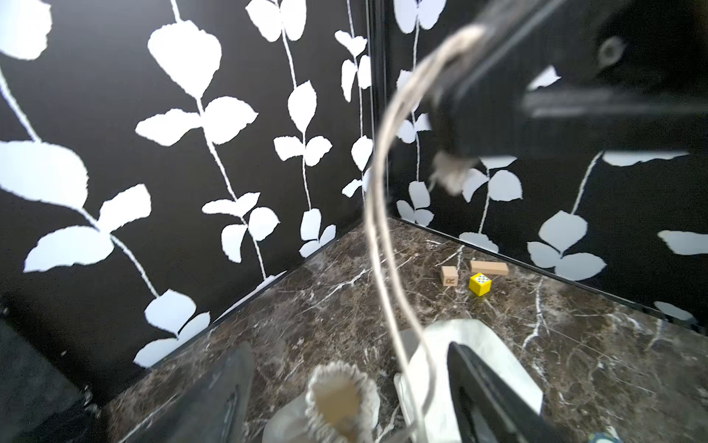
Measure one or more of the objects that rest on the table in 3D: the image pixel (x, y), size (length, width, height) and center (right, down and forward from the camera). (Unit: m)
1. yellow dice: [479, 284], [0.037, 0.024, 0.031], [0.269, 0.130, 0.536] m
2. wooden letter cube: [449, 274], [0.036, 0.024, 0.030], [0.212, 0.118, 0.567] m

